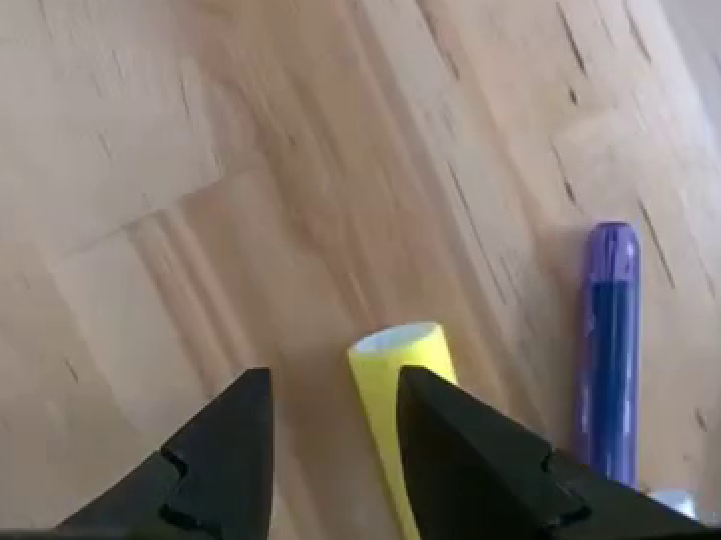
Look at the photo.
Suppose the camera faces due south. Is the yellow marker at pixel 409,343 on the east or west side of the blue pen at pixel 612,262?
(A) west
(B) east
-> B
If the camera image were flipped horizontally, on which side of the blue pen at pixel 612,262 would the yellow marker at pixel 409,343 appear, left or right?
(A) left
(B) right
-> B
